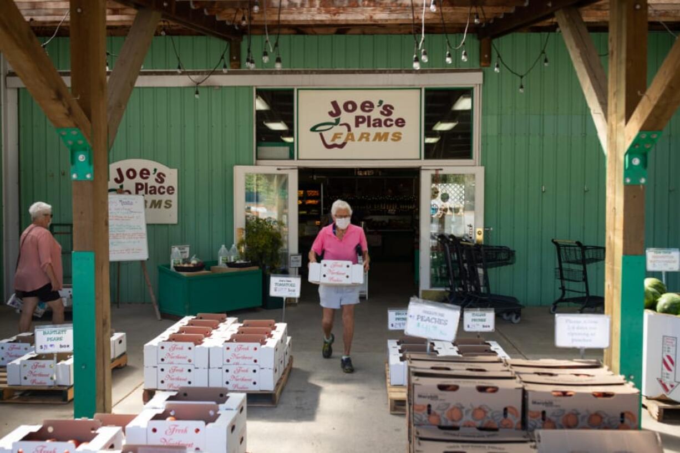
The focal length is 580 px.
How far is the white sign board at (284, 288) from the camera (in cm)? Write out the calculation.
Edge pixels: (269, 286), (300, 286)
True size ~ 32.6 cm
Size in the image = 300 - 269 = 31 px
Depth = focal length * true size / size in the image = 580 * 32.6 / 31 = 609.9 cm
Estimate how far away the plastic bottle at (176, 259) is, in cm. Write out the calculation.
Edge pixels: (174, 245), (173, 270)
True size ~ 36.6 cm
Size in the image = sqrt((174 - 173)**2 + (270 - 245)**2) = 25 px
Depth = focal length * true size / size in the image = 580 * 36.6 / 25 = 849.1 cm
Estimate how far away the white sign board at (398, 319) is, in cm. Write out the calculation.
Edge pixels: (397, 308), (397, 330)
True size ~ 20.1 cm
Size in the image = 330 - 308 = 22 px
Depth = focal length * true size / size in the image = 580 * 20.1 / 22 = 529.9 cm
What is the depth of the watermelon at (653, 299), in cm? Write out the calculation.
Edge pixels: (651, 287), (651, 309)
True size ~ 20.3 cm
Size in the image = 309 - 287 = 22 px
Depth = focal length * true size / size in the image = 580 * 20.3 / 22 = 535.2 cm
